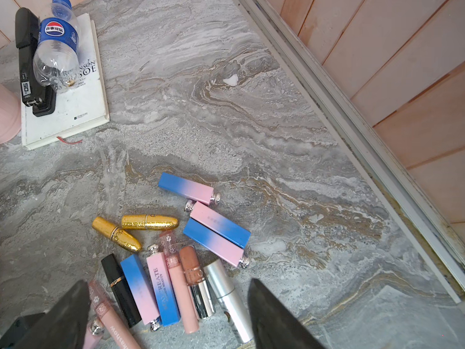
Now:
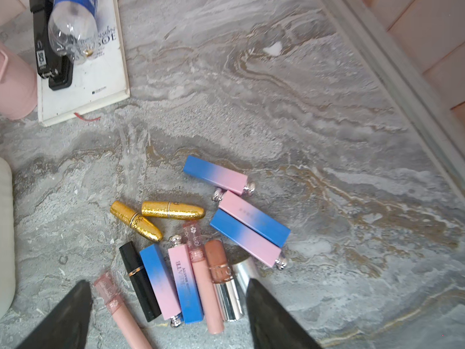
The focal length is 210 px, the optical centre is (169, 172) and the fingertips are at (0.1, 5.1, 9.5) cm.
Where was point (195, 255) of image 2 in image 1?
[171, 262]
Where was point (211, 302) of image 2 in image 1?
[186, 303]
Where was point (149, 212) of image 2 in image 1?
[129, 225]
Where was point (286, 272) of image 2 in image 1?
[250, 271]
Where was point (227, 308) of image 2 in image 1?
[201, 307]
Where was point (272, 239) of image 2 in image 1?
[236, 242]
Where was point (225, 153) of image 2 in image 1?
[194, 169]
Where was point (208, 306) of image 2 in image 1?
[184, 307]
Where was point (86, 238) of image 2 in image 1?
[68, 254]
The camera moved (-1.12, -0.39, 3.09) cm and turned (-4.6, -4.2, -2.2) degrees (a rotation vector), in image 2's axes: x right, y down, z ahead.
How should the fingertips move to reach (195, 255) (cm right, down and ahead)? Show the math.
Match in image 1: (171, 262)
Lens distortion: small
Without the rotation = (171, 262) rotated by (4.6, 4.2, 2.2) degrees = (183, 243)
Parallax in x = 183 - 195 = -12 px
Pixels from centre = 183 - 169 = 14 px
Depth = (focal length * move right - pixels from centre * move ahead) / parallax = (210 * (-1.12) - 14 * 3.09) / (-12) = (-235.2 - 43.26) / (-12) = -278.46 / (-12) = 23.2 cm
Right of the camera: about 2.9 cm
Down from the camera: about 8.6 cm
Offset = (right, down, depth) - fingertips = (2.9, 8.6, 23.2) - (0.1, 5.1, 9.5) = (2.8, 3.5, 13.7) cm
Between the fingers? no
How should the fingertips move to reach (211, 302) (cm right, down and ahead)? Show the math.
Match in image 1: (186, 303)
Lens distortion: small
Without the rotation = (186, 303) rotated by (4.6, 4.2, 2.2) degrees = (196, 282)
Parallax in y = 282 - 302 = -20 px
Pixels from centre = 282 - 172 = 110 px
Depth = (focal length * move down - pixels from centre * move ahead) / parallax = (210 * (-0.39) - 110 * 3.09) / (-20) = (-81.9 - 339.9) / (-20) = -421.8 / (-20) = 21.1 cm
Right of the camera: about 4.2 cm
Down from the camera: about 12.2 cm
Offset = (right, down, depth) - fingertips = (4.2, 12.2, 21.1) - (0.1, 5.1, 9.5) = (4.1, 7.1, 11.6) cm
Between the fingers? no
